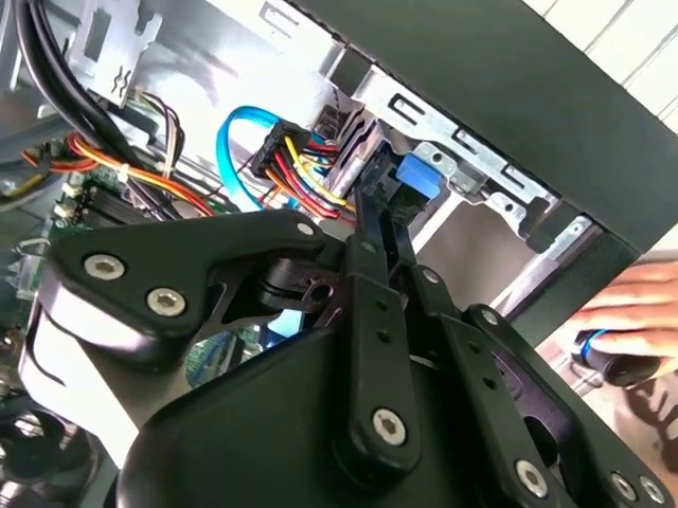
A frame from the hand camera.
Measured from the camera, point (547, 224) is 15 centimeters away.
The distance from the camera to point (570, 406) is 9 centimeters.
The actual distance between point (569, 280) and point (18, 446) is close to 40 centimeters.
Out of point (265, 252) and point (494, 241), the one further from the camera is point (494, 241).
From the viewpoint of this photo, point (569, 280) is 16 centimeters away.
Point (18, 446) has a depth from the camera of 32 centimeters.
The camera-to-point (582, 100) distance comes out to 13 centimeters.
